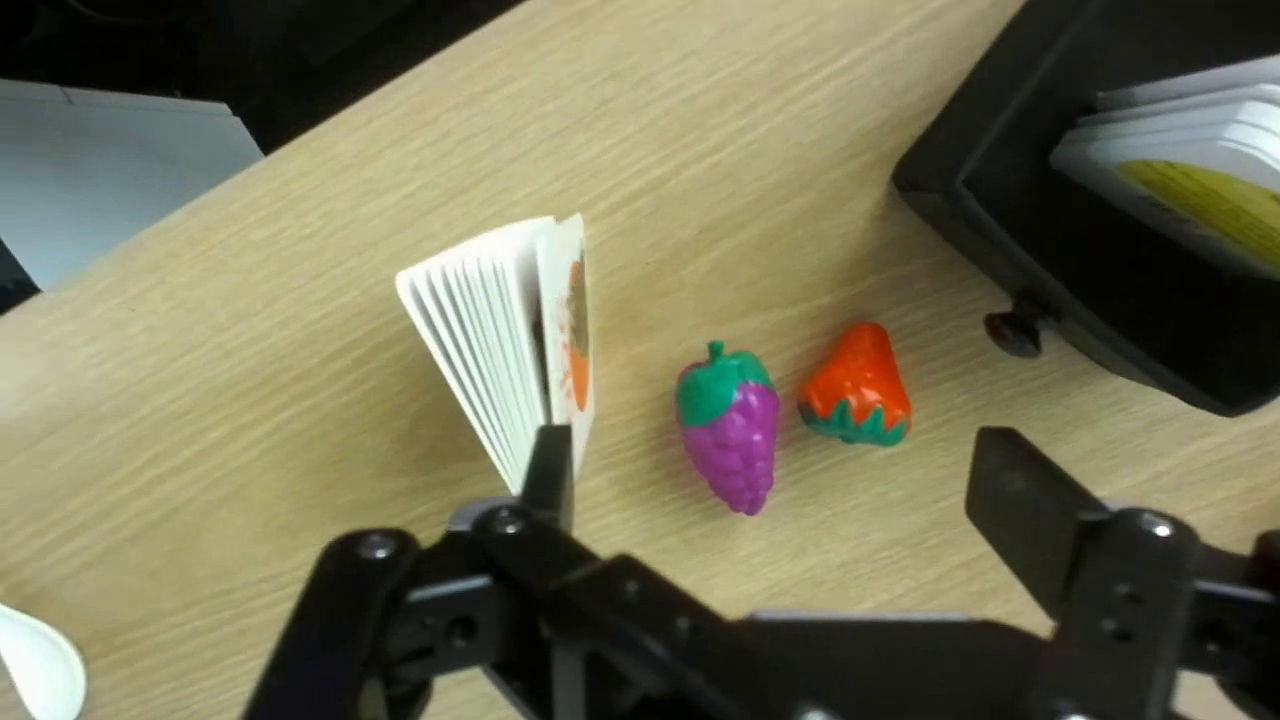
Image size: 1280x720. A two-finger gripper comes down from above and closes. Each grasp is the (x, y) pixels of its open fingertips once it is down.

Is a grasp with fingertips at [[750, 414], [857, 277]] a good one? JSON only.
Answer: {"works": false, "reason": "slips"}

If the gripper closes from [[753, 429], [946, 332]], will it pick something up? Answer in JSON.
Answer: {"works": false, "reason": "blocked"}

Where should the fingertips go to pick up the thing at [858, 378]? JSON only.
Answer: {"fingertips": [[835, 477], [861, 278]]}

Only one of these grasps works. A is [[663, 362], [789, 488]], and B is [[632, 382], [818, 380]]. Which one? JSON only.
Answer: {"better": "A", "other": "blocked"}

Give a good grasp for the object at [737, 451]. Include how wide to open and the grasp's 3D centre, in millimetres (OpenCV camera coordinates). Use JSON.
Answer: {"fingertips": [[652, 422], [795, 426]], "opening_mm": 62, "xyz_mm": [37, 27, 322]}

